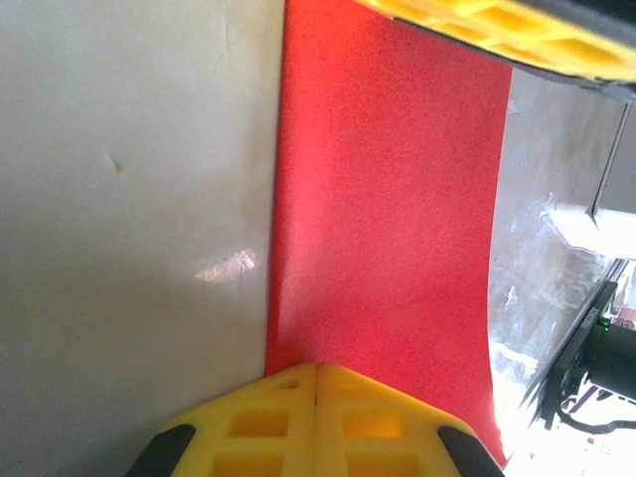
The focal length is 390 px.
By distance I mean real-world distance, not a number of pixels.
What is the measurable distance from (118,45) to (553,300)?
0.292m

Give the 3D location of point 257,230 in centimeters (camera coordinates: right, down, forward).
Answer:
(-1.0, -0.2, 7.3)

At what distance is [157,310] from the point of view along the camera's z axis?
6.3 centimetres

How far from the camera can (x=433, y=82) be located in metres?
0.101

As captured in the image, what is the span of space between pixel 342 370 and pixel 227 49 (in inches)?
2.64

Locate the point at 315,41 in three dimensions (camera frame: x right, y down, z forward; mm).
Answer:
(1, -37, 71)

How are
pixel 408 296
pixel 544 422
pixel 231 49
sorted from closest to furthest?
1. pixel 231 49
2. pixel 408 296
3. pixel 544 422

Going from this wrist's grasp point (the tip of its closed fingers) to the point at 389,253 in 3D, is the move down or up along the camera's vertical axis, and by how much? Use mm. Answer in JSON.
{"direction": "up", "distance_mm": 31}

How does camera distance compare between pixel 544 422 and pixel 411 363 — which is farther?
pixel 544 422

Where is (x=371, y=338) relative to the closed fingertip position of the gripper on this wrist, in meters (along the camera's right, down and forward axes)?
(0.015, -0.008, 0.012)

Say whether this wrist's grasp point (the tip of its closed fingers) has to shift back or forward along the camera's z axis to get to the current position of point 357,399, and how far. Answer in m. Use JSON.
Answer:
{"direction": "back", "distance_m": 0.020}

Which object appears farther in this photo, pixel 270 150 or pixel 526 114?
pixel 526 114

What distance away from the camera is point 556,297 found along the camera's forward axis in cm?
26.9

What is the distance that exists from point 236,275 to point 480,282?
10.9cm

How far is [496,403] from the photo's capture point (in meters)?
0.224

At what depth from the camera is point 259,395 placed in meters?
0.075

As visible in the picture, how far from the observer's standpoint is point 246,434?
0.237 ft

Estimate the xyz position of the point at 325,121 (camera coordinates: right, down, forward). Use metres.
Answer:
(0.003, -0.024, 0.078)

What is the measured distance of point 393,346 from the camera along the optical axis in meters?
0.115

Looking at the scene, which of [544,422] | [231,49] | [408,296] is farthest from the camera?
[544,422]

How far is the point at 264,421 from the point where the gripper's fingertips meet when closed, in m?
0.023

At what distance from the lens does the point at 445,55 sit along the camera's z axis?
10.1cm

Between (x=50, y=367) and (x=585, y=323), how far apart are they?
0.436 m

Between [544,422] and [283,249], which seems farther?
[544,422]

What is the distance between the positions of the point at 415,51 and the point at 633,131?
10.92 inches

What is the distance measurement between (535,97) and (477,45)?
10.7 centimetres

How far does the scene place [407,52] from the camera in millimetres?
90
